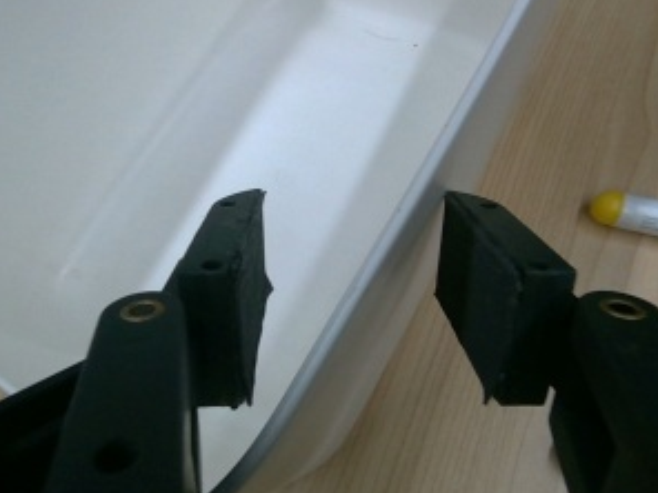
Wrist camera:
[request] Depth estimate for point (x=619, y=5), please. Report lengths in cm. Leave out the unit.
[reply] 27.0
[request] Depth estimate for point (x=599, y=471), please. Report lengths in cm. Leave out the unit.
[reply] 6.6
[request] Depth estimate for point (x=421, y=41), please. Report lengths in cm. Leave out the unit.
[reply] 27.7
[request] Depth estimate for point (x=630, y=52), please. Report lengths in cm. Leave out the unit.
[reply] 25.7
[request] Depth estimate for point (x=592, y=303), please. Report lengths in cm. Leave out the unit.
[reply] 7.6
